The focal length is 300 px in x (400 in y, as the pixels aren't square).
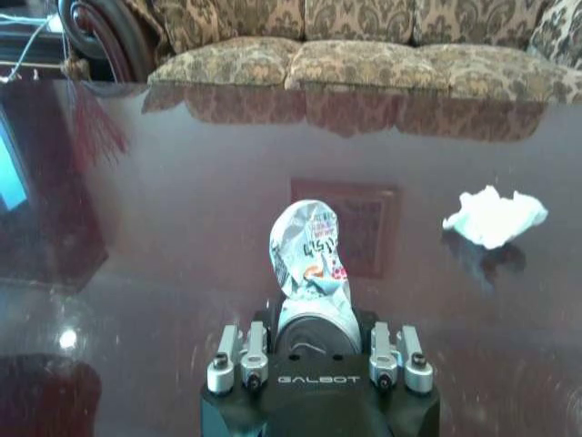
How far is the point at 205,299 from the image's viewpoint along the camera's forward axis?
0.261m

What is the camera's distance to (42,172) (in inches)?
16.92

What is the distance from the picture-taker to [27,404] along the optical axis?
7.62 inches

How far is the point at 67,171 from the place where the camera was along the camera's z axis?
431 millimetres

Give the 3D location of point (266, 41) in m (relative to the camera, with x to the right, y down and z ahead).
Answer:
(-0.122, -0.638, 1.383)

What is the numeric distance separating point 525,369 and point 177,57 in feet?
4.114

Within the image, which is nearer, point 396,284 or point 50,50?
point 396,284

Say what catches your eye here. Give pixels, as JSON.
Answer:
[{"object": "can", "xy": [309, 251]}]

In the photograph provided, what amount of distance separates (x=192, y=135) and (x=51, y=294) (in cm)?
31.7

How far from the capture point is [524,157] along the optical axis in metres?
0.467

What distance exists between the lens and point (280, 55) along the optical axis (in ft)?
4.000

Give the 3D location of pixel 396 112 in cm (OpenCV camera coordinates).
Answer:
(21.7, -17.5, 62.2)

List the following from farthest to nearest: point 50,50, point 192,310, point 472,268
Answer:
point 50,50
point 472,268
point 192,310

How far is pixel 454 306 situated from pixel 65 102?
0.801m

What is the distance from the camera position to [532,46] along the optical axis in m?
1.328

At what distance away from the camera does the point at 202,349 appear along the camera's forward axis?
22.5cm

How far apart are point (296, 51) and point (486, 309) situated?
1.274 m
